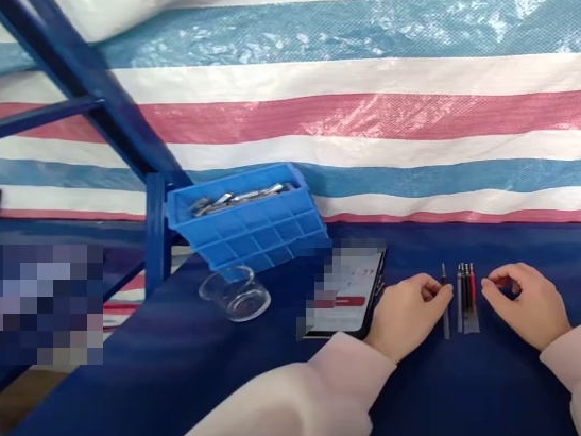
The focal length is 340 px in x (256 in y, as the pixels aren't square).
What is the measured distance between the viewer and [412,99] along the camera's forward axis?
1.172 feet

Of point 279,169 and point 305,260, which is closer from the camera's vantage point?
point 279,169

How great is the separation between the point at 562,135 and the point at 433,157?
170 mm

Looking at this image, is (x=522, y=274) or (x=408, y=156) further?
(x=408, y=156)

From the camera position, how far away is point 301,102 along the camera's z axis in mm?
431

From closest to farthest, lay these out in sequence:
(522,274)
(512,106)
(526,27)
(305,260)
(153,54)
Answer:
(526,27)
(512,106)
(522,274)
(153,54)
(305,260)

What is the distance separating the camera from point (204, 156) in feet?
1.841

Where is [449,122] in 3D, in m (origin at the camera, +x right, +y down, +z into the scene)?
(0.165, -0.139, 0.344)

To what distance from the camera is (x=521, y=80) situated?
27.3 centimetres

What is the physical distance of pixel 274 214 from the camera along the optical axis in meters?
0.486

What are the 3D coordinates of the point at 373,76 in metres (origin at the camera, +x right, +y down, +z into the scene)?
(0.080, -0.211, 0.363)

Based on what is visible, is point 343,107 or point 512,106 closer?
point 512,106

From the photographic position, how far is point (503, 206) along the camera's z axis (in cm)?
45.7

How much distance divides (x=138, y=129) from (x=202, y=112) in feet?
0.321

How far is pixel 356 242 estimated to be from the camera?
1.786ft

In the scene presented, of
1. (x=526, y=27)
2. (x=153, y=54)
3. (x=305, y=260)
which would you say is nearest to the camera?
(x=526, y=27)

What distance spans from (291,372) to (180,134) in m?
0.394

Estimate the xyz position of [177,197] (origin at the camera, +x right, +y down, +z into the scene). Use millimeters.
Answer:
(-130, -40, 529)

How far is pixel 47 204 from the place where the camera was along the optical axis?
2.949 ft

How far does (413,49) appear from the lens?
1.033 ft

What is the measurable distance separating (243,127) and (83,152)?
0.304 metres

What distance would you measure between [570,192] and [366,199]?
311 mm

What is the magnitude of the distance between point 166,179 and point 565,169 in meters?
0.565
